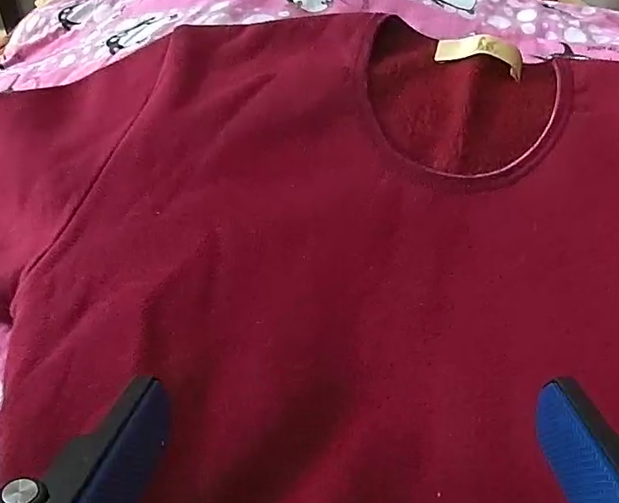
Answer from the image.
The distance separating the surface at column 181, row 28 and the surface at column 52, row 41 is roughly 0.291 meters.
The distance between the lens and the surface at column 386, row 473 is 0.170 meters.
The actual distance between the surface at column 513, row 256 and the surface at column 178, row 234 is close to 0.142 meters.
